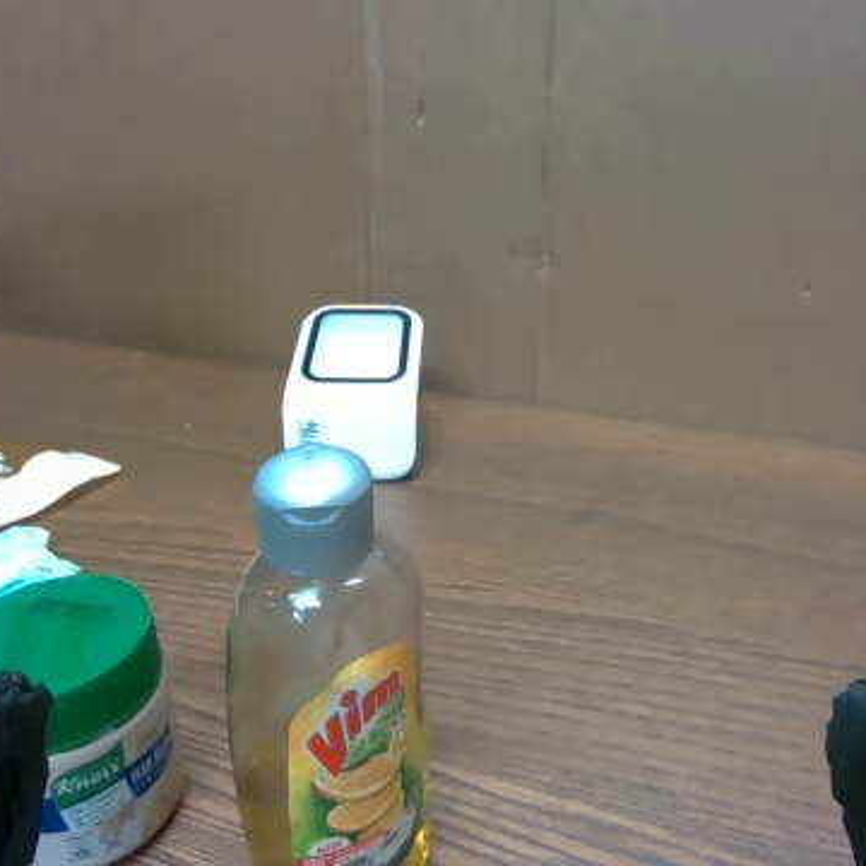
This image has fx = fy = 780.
> A speaker who always confuses left and right asks for 'the left one' of the jar and the bottle seen at [328, 734] in this picture. Which do they actually want, the jar or the bottle seen at [328, 734]?
the bottle
> For the bottle seen at [328, 734] to have a smaller x coordinate than the jar, which way must the x-axis increase across the image: right or left?
left
